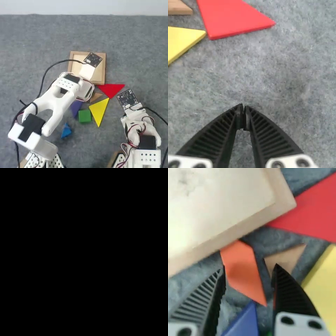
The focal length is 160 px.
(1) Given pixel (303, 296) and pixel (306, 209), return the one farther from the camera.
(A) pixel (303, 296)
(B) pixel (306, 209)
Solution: B
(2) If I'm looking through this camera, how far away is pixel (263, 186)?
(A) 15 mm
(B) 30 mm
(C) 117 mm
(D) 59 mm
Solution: C
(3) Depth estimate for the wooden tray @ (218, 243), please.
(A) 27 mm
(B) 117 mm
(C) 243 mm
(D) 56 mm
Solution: B
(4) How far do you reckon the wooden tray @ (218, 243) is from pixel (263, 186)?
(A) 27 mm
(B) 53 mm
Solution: B
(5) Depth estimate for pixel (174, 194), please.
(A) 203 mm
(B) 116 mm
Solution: B
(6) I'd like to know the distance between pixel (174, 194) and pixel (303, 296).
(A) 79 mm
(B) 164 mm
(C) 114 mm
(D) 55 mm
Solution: C
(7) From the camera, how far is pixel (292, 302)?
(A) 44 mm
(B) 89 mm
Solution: B
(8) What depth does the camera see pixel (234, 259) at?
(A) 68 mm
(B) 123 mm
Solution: B
